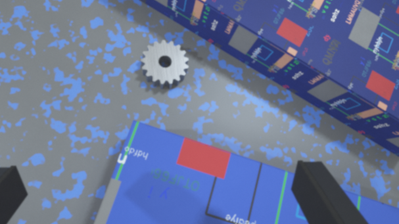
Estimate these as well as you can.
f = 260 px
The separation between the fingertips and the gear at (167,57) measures 3.9 inches.
